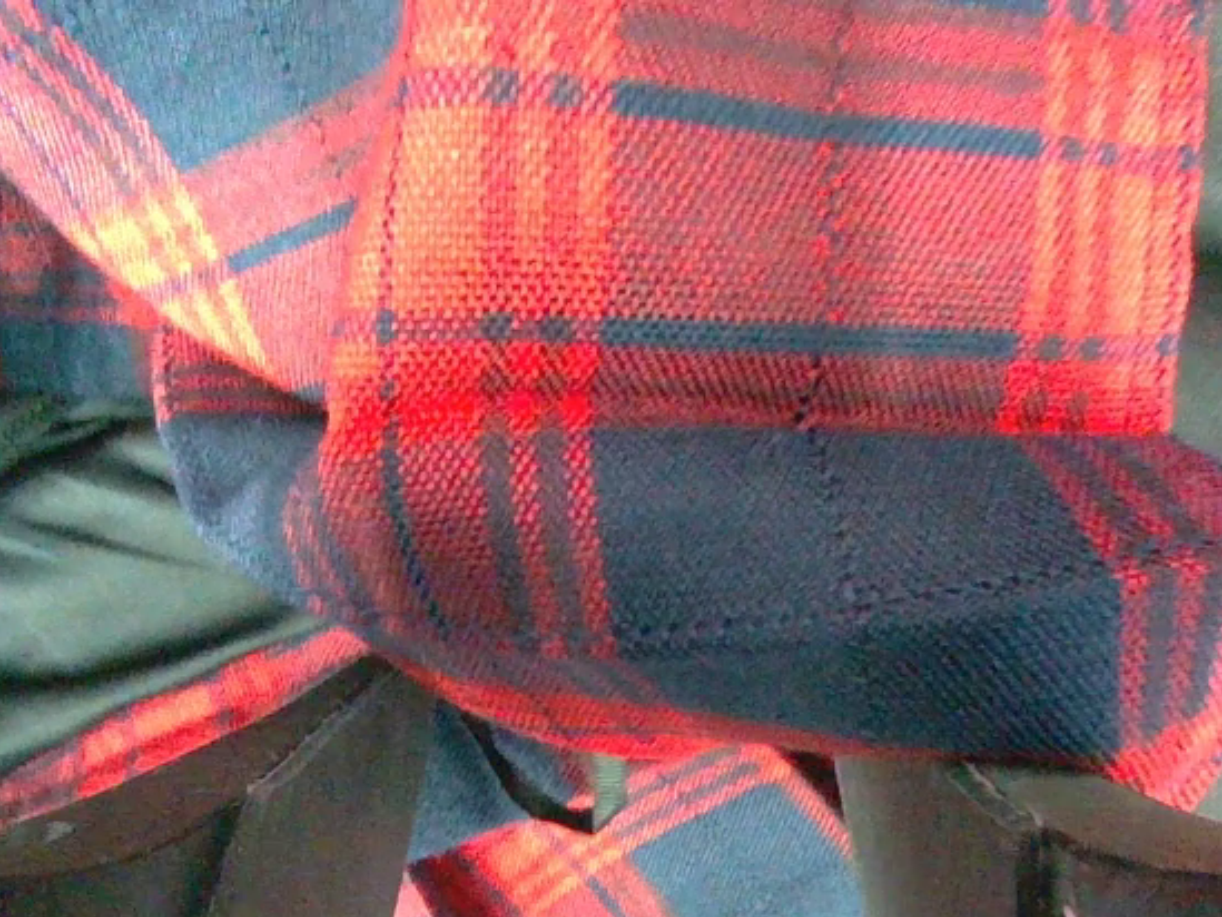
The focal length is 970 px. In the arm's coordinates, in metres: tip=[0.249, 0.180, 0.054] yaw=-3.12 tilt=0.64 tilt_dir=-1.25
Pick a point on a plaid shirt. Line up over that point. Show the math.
Plaid shirt: pixel (633, 310)
Where the gripper would land: (666, 596)
Gap right in the picture ≈ 0.010 m (measured in the arm's xy plane; from this camera angle, the point appears left of the landing spot)
Gap up in the picture ≈ 0.054 m
Picture right, in the arm's axes = (cos(yaw), sin(yaw)) = (cos(-3.12), sin(-3.12)) = (-1.000, -0.022)
Picture up, in the arm's axes = (-sin(yaw), cos(yaw)) = (0.022, -1.000)
Move = gap right × picture right + gap up × picture up = 0.010 × (-1.000, -0.022) + 0.054 × (0.022, -1.000) = (-0.009, -0.054) m
Goal = tip + move = (0.249, 0.180) + (-0.009, -0.054) = (0.240, 0.126) m
Length of the move = √((-0.009)² + (-0.054)²) = 0.055 m
Already lined up (within 0.02 m)? 0.055 ≥ 0.02, so no
